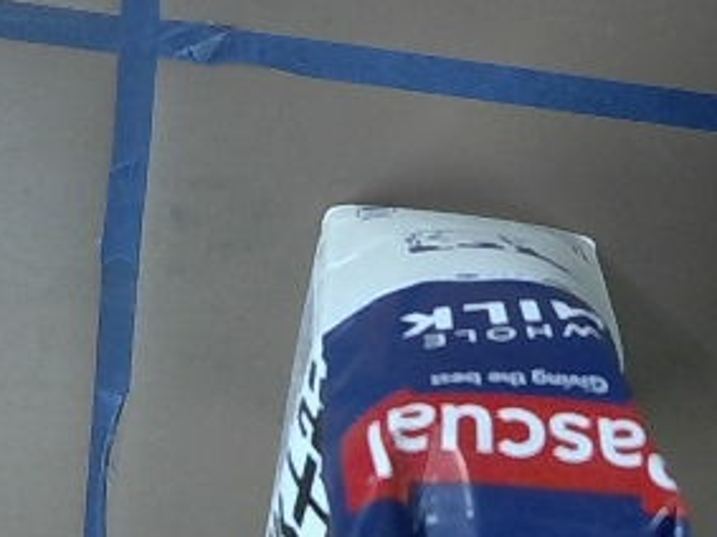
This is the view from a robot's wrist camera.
Compare the depth of the carton seen at x=469, y=518 and point x=459, y=148; which is closer to the camera?
=> carton seen at x=469, y=518
Tell me the distance from the camera to point x=178, y=368. Answer in centimeters. Digits only.
=> 34.1
Give me the depth of point x=272, y=46. Answer in centimeters. Digits only.
=> 31.2
Tell me: point x=482, y=132 or point x=434, y=439, which is nearer the camera?
=> point x=434, y=439
Ranking point x=39, y=94 and point x=614, y=421 by distance from the camera, which comes out farther?
=> point x=39, y=94
Judging from the image, how far is point x=178, y=368 from the carton seen at x=469, y=518? Answer in centimeters. Digits only.
=> 19.4
